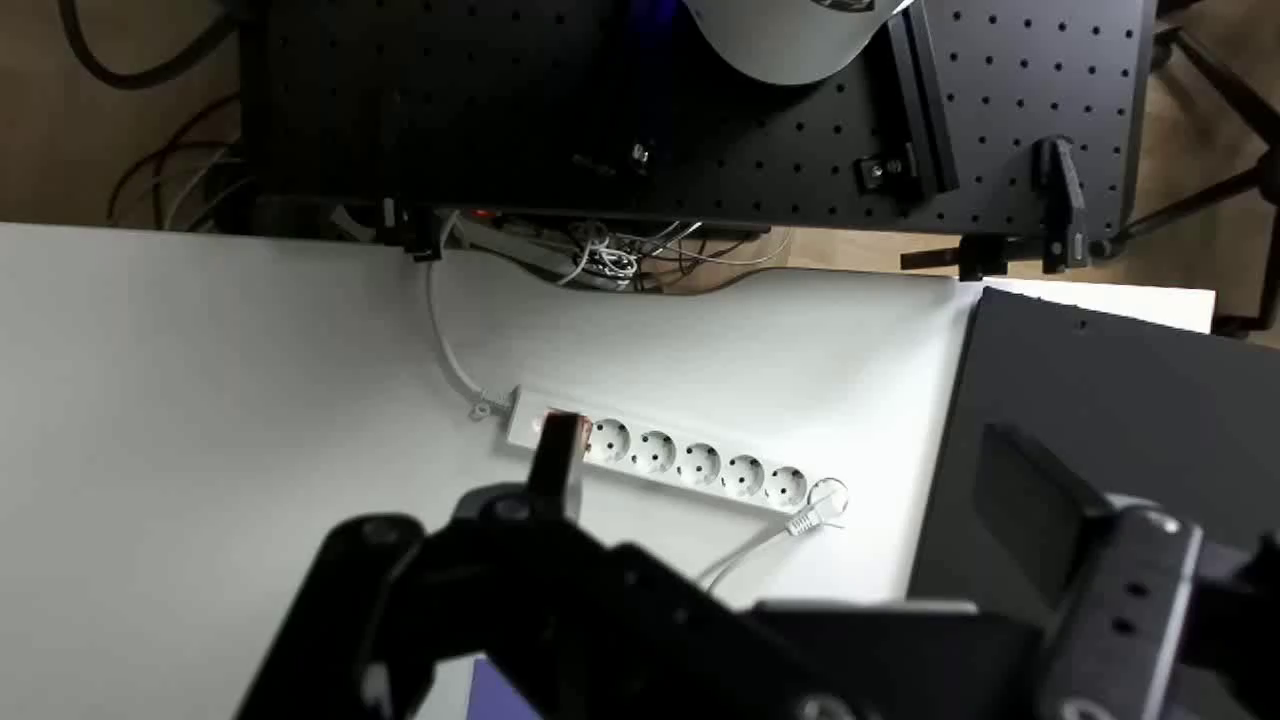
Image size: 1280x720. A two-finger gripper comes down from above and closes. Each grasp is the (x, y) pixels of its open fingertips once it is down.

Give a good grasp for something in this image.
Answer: [[1025, 247], [1092, 222]]

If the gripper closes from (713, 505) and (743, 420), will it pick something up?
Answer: Yes

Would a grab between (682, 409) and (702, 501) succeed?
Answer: Yes

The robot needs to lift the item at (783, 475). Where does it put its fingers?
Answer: [[700, 496], [730, 424]]

